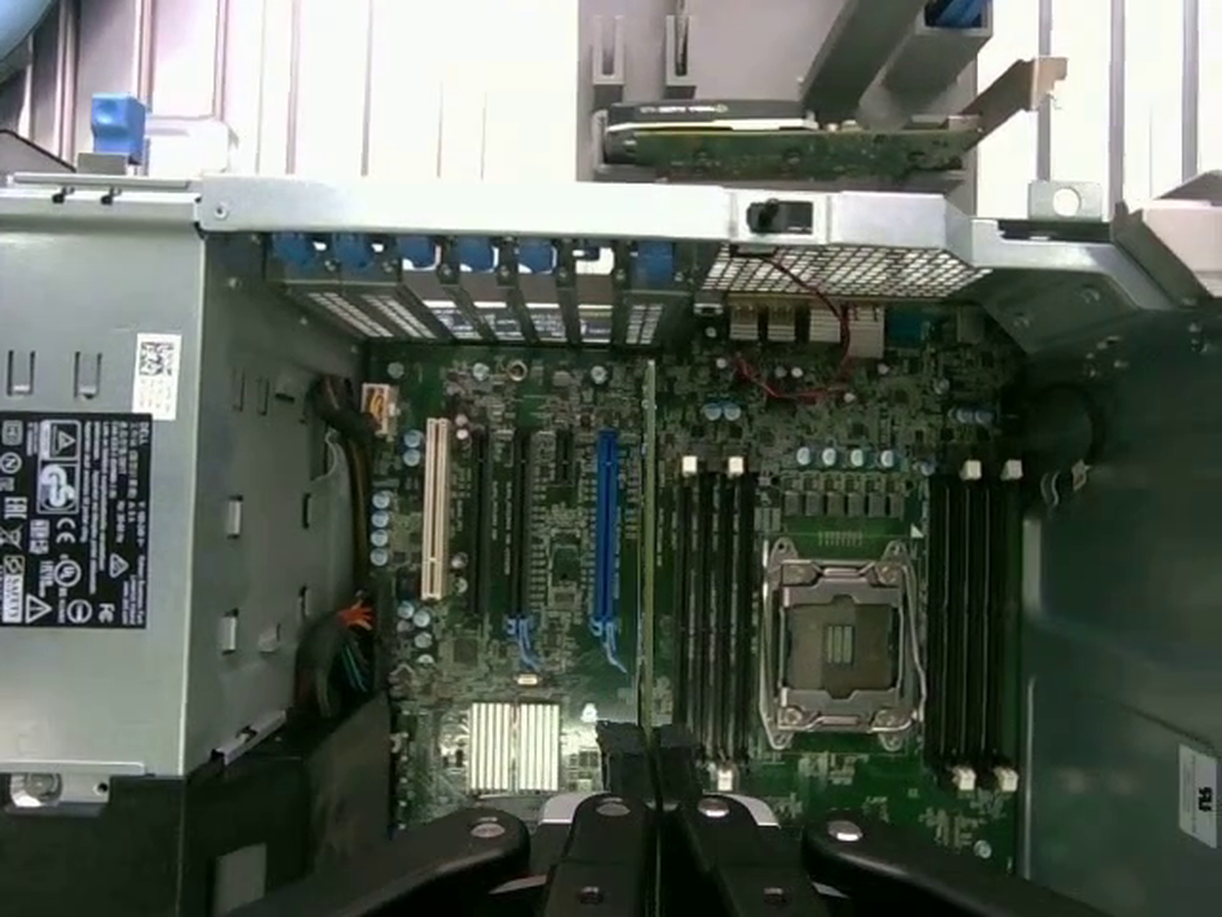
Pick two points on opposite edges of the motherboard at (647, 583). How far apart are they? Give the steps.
Real span ≈ 30.4 cm
Edges: (394, 581), (1014, 587)
Apparent span = √((1014 - 394)² + (587 - 581)²) = 620 px
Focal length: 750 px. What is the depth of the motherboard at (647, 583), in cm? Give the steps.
Depth = focal length × real span / apparent span = 750 × 30.4 / 620 = 36.8 cm
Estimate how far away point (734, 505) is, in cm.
36.8
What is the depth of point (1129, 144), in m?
0.399
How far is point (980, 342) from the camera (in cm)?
37.4
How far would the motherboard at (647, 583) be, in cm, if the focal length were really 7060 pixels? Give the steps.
Depth = focal length × real span / apparent span = 7060 × 30.4 / 620 = 346.2 cm
